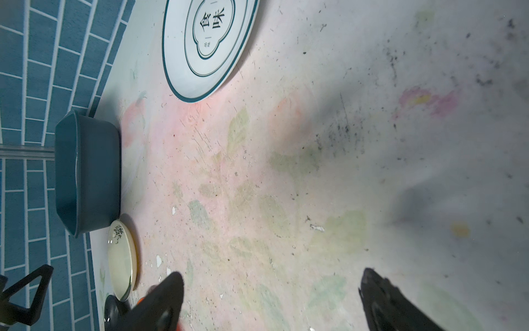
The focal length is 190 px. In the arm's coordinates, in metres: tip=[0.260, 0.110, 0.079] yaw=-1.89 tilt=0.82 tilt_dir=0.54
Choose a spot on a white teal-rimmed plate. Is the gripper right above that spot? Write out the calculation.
White teal-rimmed plate: at (206, 26)
Where the gripper would land: (321, 242)
Error right in the picture ~ -0.141 m
Error up in the picture ~ 0.224 m
Picture right, in the arm's axes = (cos(yaw), sin(yaw)) = (cos(-1.89), sin(-1.89)) = (-0.314, -0.949)
Picture up, in the arm's axes = (-sin(yaw), cos(yaw)) = (0.949, -0.314)
Move = error right * picture right + error up * picture up = -0.141 * (-0.314, -0.949) + 0.224 * (0.949, -0.314) = (0.257, 0.063) m
New position = tip + move = (0.260, 0.110) + (0.257, 0.063) = (0.517, 0.173) m
Distance to move = sqrt(0.257**2 + 0.063**2) = 0.265 m
Lined up (within 0.02 m)? 0.265 >= 0.02, so no
